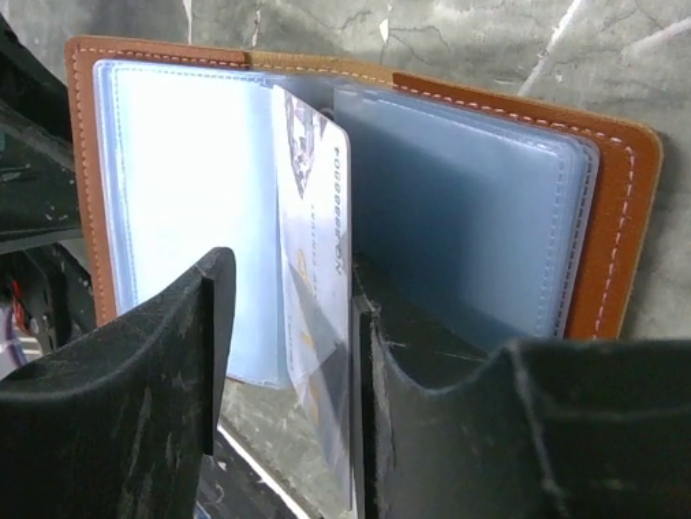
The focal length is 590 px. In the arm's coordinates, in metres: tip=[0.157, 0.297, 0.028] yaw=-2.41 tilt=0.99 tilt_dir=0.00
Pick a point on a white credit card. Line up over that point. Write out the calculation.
White credit card: pixel (314, 208)
Spot straight below the gripper: (287, 265)
Gap right in the picture ≈ 0.019 m
Gap up in the picture ≈ 0.021 m
Picture right, in the arm's axes = (cos(yaw), sin(yaw)) = (cos(-2.41), sin(-2.41)) = (-0.744, -0.668)
Picture up, in the arm's axes = (-sin(yaw), cos(yaw)) = (0.668, -0.744)
Move = gap right × picture right + gap up × picture up = 0.019 × (-0.744, -0.668) + 0.021 × (0.668, -0.744) = (0.000, -0.028) m
New position = tip + move = (0.157, 0.297) + (0.000, -0.028) = (0.157, 0.269) m
Length of the move = √(0.000² + (-0.028)²) = 0.028 m
Already lined up (within 0.02 m)? 0.028 ≥ 0.02, so no
